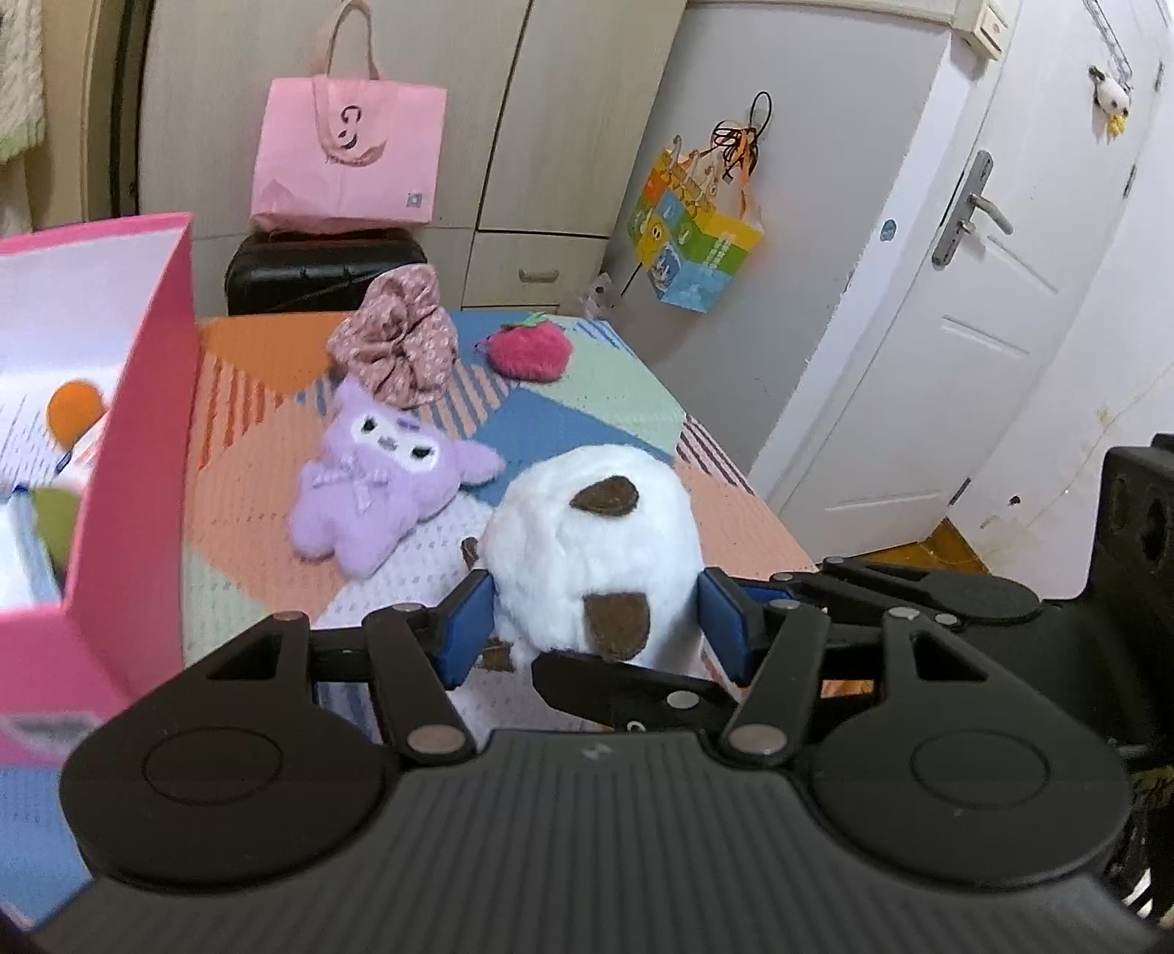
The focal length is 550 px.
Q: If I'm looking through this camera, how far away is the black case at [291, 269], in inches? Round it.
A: ~29 inches
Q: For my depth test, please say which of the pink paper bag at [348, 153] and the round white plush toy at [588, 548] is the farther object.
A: the pink paper bag
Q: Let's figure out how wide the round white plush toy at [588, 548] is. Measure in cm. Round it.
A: ~7 centimeters
